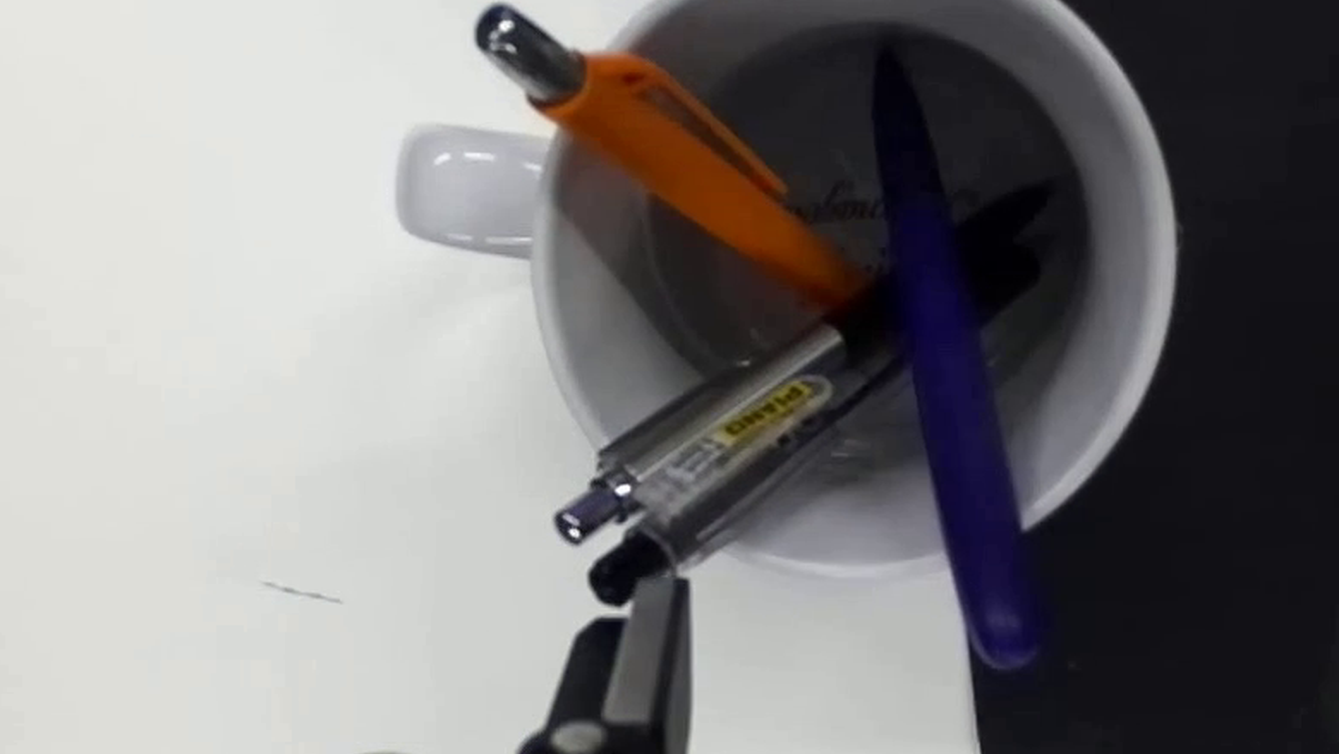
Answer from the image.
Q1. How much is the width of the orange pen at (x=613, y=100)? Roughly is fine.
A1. 14 millimetres.

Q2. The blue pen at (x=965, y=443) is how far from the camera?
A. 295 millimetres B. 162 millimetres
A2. B

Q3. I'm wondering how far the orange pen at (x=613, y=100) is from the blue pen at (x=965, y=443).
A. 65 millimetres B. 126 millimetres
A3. A

